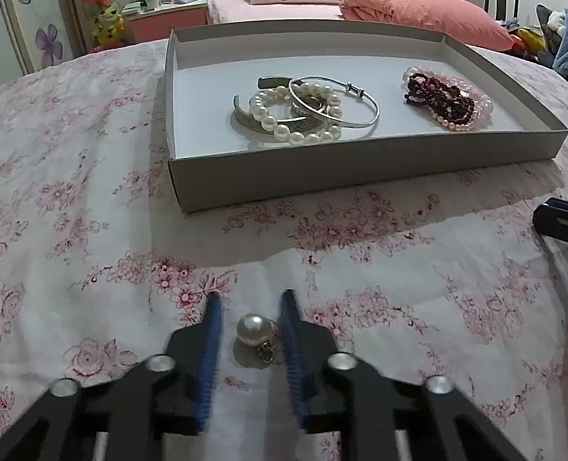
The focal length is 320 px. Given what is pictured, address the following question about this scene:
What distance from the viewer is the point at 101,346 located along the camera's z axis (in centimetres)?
11.2

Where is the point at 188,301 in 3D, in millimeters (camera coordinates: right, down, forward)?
(-39, 30, 129)

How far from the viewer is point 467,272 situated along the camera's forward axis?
145 millimetres

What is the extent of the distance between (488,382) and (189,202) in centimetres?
16.5

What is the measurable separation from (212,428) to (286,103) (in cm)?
20.9

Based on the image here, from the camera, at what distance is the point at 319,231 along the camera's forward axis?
15.7 centimetres

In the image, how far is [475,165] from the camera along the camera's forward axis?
192 millimetres

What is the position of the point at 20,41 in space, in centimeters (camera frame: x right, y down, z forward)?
(-112.8, -83.2, 86.1)

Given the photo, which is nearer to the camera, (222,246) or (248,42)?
(222,246)

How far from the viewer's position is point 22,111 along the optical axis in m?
0.228

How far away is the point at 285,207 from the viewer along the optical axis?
0.164 metres

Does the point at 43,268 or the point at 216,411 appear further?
the point at 43,268

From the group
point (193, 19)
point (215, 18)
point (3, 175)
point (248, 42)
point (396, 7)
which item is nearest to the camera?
point (3, 175)

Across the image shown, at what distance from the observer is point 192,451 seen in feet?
0.301

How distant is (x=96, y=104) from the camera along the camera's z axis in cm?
22.6

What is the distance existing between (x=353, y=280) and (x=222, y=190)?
0.242 feet

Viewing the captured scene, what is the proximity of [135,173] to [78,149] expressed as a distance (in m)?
0.063

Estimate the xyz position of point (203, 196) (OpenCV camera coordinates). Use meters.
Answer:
(-0.038, -0.017, 0.151)

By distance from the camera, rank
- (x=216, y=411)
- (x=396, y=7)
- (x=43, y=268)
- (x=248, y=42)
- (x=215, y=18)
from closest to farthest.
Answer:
(x=216, y=411) → (x=43, y=268) → (x=248, y=42) → (x=396, y=7) → (x=215, y=18)

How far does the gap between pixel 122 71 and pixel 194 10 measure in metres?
1.670

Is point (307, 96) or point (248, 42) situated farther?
point (248, 42)

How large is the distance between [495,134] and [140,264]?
21.9 centimetres

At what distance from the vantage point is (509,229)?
0.541 ft
